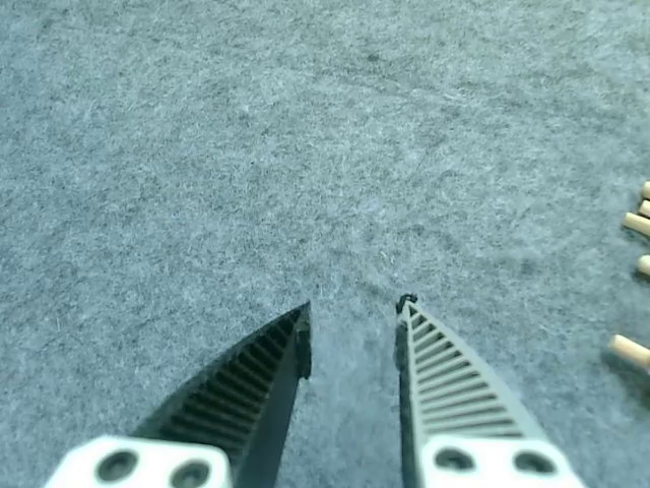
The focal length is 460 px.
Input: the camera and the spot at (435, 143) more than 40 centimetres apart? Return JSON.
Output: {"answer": false}
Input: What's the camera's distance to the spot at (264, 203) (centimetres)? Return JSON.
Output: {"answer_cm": 19.0}
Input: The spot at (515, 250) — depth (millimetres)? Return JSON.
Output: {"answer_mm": 158}
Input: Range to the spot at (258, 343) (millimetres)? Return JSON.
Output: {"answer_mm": 115}
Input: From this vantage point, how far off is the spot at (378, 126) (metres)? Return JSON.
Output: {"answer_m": 0.189}
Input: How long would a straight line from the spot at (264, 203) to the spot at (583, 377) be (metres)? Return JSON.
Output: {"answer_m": 0.128}
